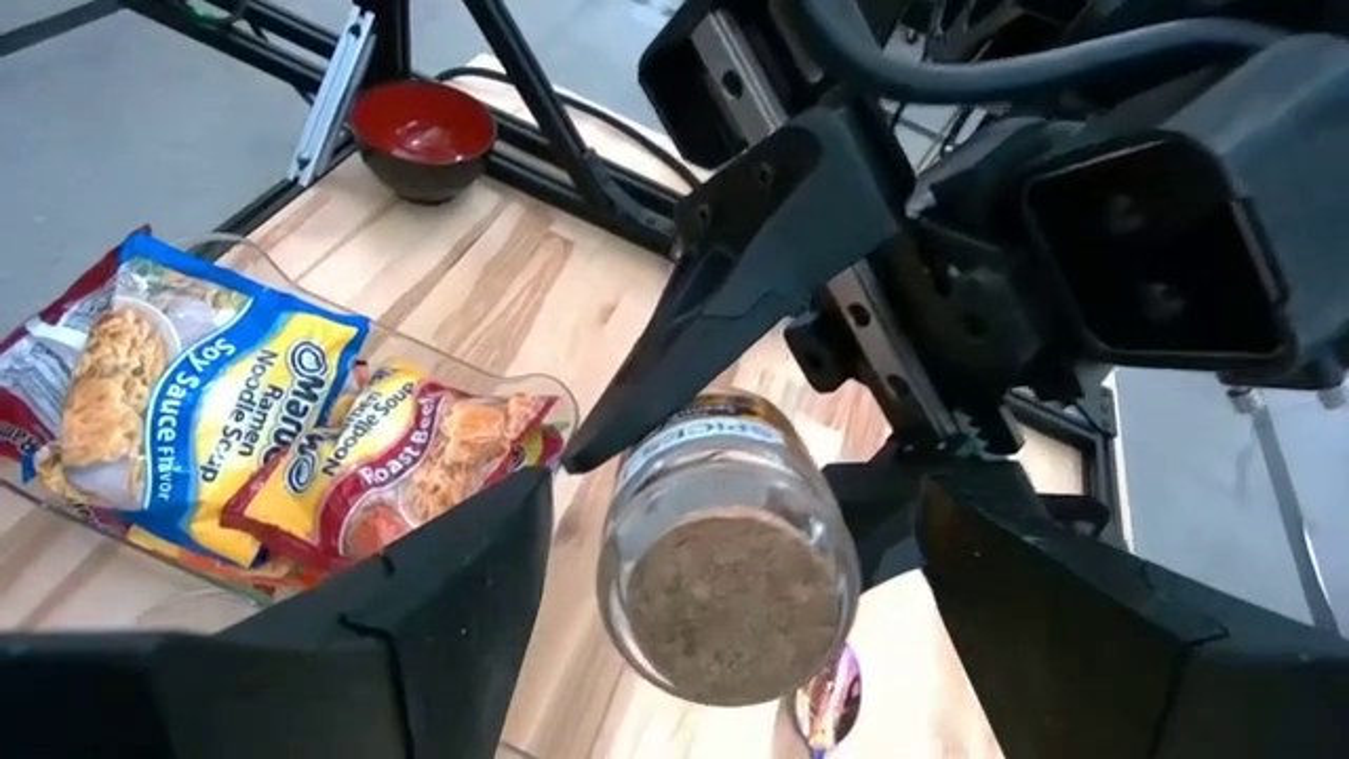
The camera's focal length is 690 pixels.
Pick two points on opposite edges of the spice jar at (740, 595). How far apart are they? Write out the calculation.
Physical span ≈ 4.4 cm
Endpoints: (645, 442), (798, 687)
Span in pixels = √((798 - 645)² + (687 - 442)²) = 289 px
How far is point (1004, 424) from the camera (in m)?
0.17
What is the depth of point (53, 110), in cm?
164.1
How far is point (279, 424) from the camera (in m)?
0.34
